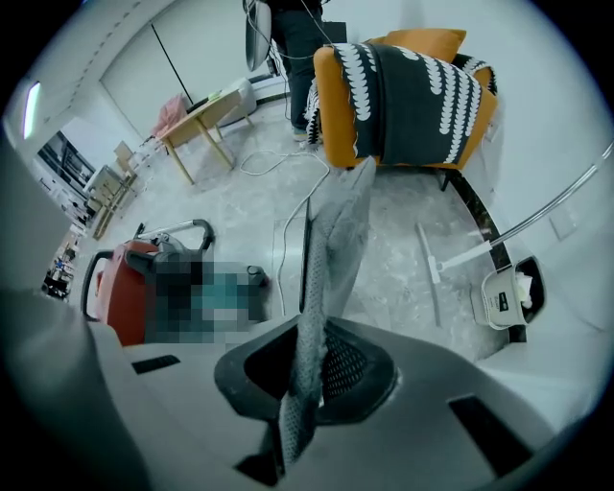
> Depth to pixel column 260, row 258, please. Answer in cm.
58.5 centimeters.
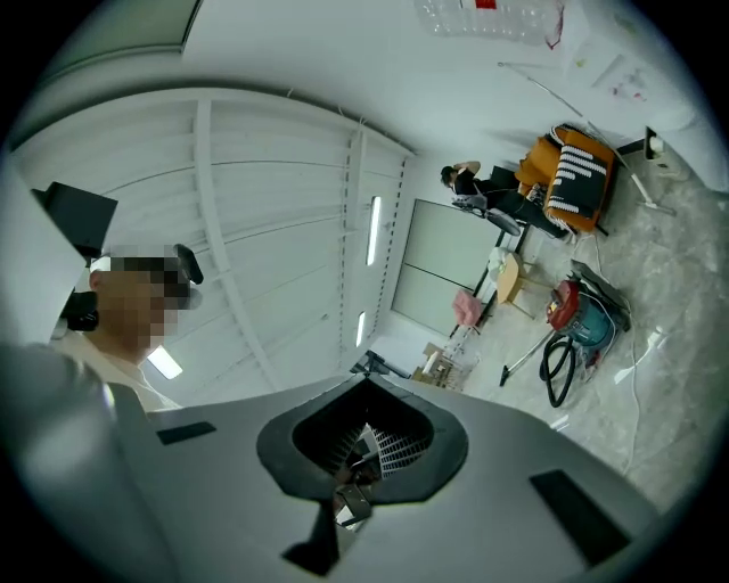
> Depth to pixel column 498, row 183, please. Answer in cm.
143.4 centimeters.
